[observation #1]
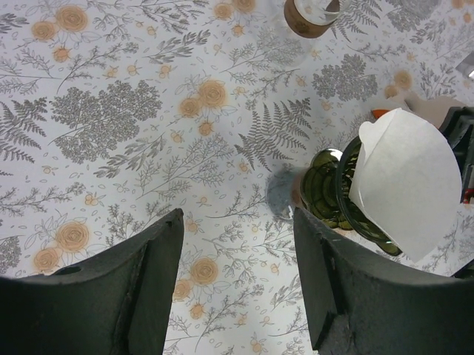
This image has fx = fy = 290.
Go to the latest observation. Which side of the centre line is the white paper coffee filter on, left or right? right
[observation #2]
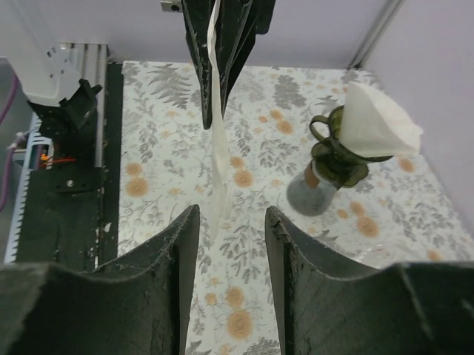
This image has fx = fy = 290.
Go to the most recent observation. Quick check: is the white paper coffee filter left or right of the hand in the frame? right
